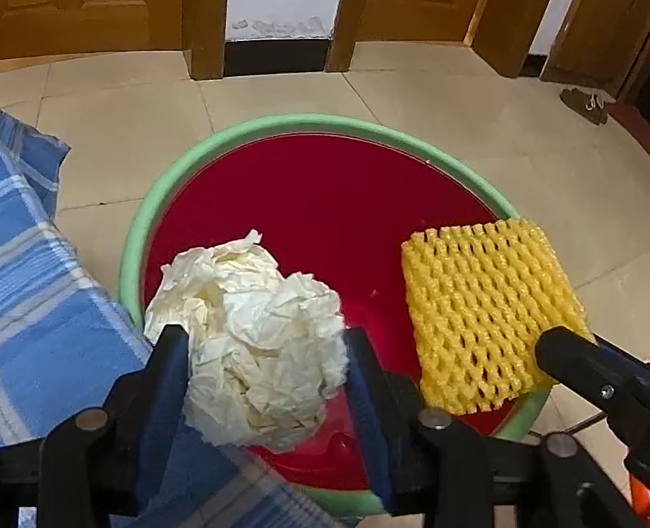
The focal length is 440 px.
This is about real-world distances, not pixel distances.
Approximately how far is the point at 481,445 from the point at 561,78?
7.426 feet

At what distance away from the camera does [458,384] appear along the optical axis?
14.9 cm

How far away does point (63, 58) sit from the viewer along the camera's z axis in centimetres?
118.2

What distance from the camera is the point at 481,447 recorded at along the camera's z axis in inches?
2.86

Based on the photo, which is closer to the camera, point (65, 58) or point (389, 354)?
point (389, 354)

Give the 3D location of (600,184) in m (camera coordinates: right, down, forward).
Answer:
(1.047, -0.267, 1.375)

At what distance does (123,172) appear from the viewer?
95.4 cm

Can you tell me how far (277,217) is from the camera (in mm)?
337

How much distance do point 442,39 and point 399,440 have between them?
2059mm

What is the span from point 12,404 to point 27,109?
4.173 feet

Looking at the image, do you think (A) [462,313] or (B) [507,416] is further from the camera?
(B) [507,416]

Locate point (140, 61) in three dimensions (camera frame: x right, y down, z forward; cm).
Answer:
(-60.3, -66.8, 123.2)

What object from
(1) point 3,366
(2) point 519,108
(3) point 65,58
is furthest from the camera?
(2) point 519,108

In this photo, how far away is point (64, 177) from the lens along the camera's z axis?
905 millimetres

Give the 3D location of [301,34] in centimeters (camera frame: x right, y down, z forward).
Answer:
(-6.1, -72.0, 123.1)

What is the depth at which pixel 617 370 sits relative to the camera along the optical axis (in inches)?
4.95

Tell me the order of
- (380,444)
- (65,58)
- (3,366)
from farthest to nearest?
(65,58), (3,366), (380,444)

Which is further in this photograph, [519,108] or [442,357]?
[519,108]

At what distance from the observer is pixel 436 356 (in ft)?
0.514

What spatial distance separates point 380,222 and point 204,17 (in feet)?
3.411

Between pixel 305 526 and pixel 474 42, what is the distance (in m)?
2.121

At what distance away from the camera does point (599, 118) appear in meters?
1.613
